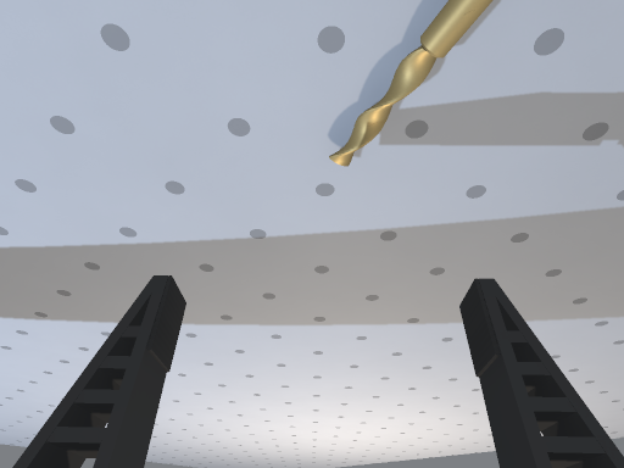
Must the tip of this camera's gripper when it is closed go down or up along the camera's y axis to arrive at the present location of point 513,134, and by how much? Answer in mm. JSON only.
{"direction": "up", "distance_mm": 60}

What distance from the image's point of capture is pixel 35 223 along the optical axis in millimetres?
222

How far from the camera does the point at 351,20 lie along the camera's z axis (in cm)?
13.1

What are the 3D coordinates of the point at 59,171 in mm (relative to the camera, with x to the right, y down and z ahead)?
(-121, -30, 189)

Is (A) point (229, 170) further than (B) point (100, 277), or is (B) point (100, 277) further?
(B) point (100, 277)

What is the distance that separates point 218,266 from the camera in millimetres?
255

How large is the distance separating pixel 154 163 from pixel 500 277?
0.725 feet

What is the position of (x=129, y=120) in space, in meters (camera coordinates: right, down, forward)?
(-0.076, -0.048, 0.164)

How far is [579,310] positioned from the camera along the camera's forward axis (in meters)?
0.296

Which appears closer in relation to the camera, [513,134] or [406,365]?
[513,134]

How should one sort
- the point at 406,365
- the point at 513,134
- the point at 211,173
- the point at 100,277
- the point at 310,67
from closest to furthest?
the point at 310,67 < the point at 513,134 < the point at 211,173 < the point at 100,277 < the point at 406,365

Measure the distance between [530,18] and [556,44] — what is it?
0.60 inches

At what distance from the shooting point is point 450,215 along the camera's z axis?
21.0cm

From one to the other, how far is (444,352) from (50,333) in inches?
14.07

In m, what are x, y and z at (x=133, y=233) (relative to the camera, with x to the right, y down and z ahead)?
(-0.103, 0.000, 0.228)

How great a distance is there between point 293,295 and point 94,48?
193mm

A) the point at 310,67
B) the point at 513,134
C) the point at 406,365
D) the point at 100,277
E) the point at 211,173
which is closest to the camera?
the point at 310,67

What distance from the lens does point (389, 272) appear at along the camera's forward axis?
0.844 ft

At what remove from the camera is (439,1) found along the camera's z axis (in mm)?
126

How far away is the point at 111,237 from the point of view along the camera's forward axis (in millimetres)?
231

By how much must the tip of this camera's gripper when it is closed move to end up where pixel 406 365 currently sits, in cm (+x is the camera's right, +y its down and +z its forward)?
(9.3, 11.5, 27.8)

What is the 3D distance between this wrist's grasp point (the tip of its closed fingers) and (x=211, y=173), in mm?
97

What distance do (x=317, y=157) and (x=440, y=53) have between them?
0.069 m

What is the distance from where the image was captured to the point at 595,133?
166 mm

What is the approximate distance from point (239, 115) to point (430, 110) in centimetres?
7.8

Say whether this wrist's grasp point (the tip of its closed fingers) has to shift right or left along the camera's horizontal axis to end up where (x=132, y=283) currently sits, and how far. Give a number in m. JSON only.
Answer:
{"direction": "left", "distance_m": 0.128}
